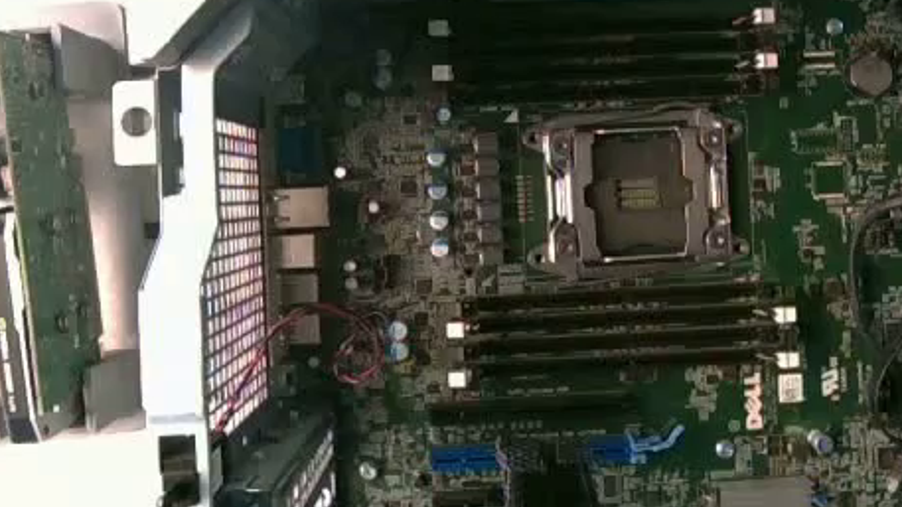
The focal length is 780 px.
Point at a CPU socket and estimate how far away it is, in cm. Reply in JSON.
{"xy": [636, 180], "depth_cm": 36.0}
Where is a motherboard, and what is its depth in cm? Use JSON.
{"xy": [597, 200], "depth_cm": 35.9}
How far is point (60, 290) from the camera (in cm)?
31.7
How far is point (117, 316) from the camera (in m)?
0.368
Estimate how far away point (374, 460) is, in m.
0.355
